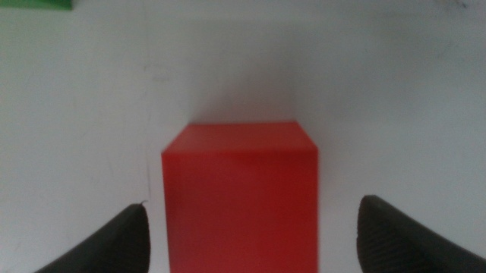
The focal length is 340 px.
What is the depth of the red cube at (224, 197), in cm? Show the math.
Real span ≈ 5.4 cm
Edges: (165, 197), (317, 197)
Apparent span = 317 - 165 = 152 px
Distance from the camera = focal length * real span / apparent span = 340 * 5.4 / 152 = 12.1 cm
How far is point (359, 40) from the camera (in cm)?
14.4
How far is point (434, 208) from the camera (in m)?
0.160
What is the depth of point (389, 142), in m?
0.154
